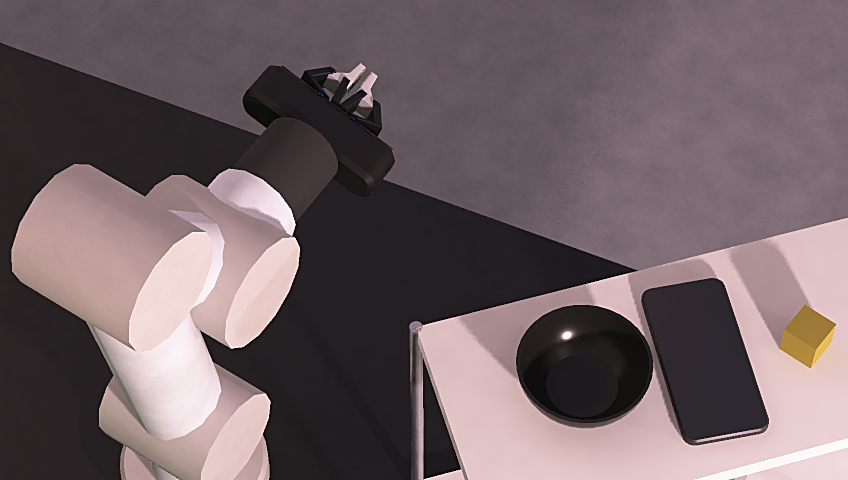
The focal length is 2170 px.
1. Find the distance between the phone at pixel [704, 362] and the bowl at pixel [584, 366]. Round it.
approx 0.1 m
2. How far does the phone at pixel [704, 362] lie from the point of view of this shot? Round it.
Roughly 1.7 m from the viewpoint.
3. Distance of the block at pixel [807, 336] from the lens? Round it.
Somewhere near 1.7 m.
